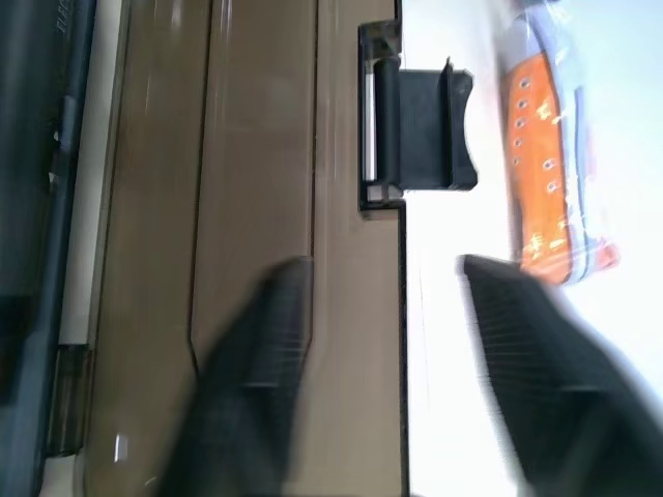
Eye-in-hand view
Tell me the distance between the point at (582, 412) and the point at (208, 138). I need it in m. Digits only.
0.124
Tell me the distance between the point at (283, 479) and the point at (610, 381). I need it in m. Digits only.
0.056
Tell me the distance between the point at (307, 240) and the point at (328, 212). I need it in m. Digits only.
0.011
Compute the depth difference, the point at (307, 240) minus the point at (283, 479). I need it in m. Digits only.
0.053
Tell me how far into the scene the point at (235, 135) sits, measured from the camera. I need it in m. Digits only.
0.134
Find the distance between the point at (328, 212) and the camera. I need it in m. Digits only.
0.125
Depth to the point at (610, 381), please. I need it in m. Digits only.
0.063
